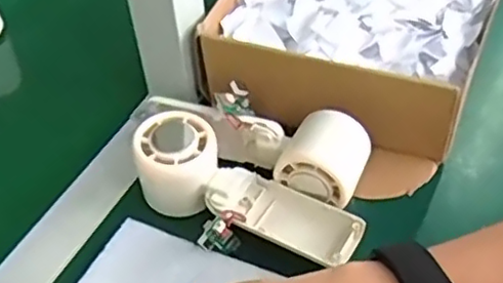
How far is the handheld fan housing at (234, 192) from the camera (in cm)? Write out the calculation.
Edge pixels: (136, 129), (345, 263)
Real size: about 16.9 cm
Size in the image = sqrt((345 - 136)^2 + (263 - 129)^2) = 248 px
Focal length: about 650 px
Depth = focal length * real size / size in the image = 650 * 16.9 / 248 = 44.3 cm
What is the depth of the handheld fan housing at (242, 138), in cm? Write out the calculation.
Edge pixels: (143, 103), (356, 192)
Real size: about 16.7 cm
Size in the image = sqrt((356 - 143)^2 + (192 - 103)^2) = 231 px
Depth = focal length * real size / size in the image = 650 * 16.7 / 231 = 47.0 cm
